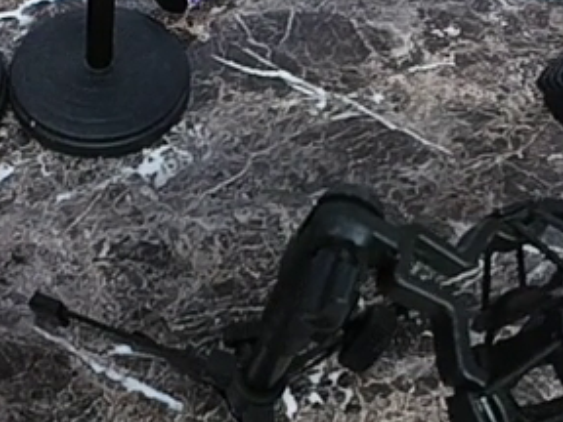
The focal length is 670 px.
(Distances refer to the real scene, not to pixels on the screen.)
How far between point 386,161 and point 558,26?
25.0cm

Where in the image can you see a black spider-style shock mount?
(558,362)

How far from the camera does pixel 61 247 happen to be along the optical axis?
347 millimetres

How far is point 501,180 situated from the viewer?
1.414ft

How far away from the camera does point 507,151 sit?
0.446 meters

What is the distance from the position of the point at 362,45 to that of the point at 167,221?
202 millimetres

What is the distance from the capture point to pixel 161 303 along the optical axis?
1.123ft

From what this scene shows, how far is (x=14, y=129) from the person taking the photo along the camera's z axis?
1.237 feet

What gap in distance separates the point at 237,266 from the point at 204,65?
14.5 cm

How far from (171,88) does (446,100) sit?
0.193 m

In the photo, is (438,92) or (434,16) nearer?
(438,92)

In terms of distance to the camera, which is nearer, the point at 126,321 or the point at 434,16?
the point at 126,321

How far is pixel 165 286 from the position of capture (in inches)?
13.69

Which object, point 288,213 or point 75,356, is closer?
point 75,356

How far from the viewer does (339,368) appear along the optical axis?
0.341 metres

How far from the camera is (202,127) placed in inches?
15.94

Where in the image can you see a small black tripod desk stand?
(255,401)

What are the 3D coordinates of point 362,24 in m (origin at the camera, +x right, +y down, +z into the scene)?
(0.059, -0.139, 0.484)

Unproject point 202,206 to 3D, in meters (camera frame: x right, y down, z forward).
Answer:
(-0.045, -0.003, 0.377)
